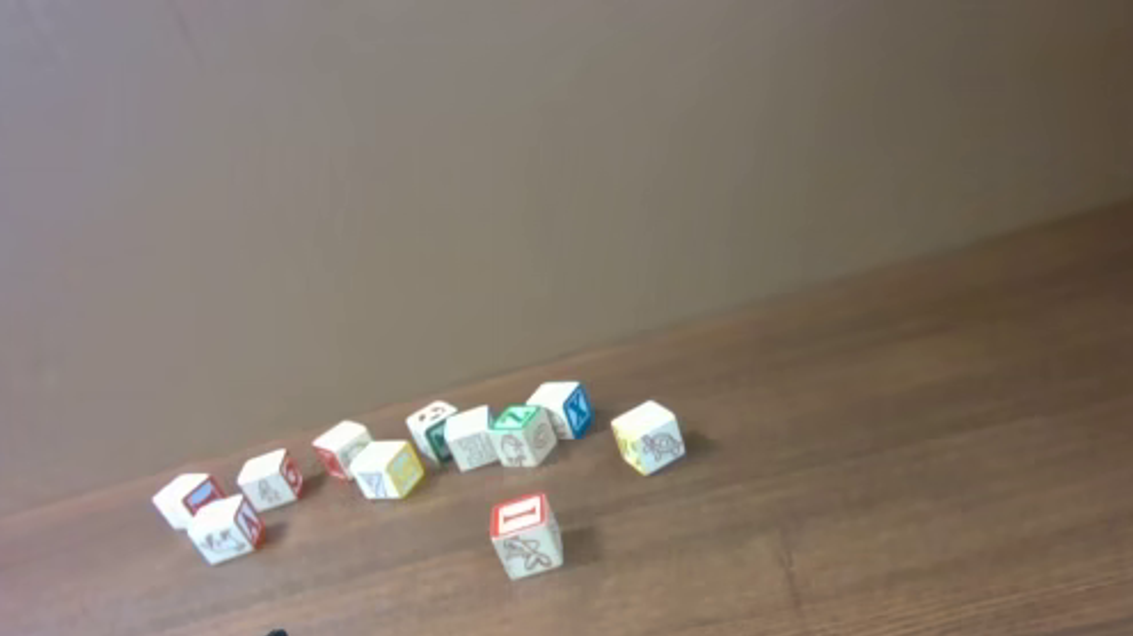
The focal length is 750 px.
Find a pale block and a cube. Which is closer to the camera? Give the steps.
Pale block: at (227, 534), depth ≈ 48.4 cm
Cube: at (523, 522), depth ≈ 38.9 cm
Compare the depths: 38.9 < 48.4
Closer to the camera: cube
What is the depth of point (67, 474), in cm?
64.8
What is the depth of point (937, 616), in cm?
30.6
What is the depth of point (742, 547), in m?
0.373
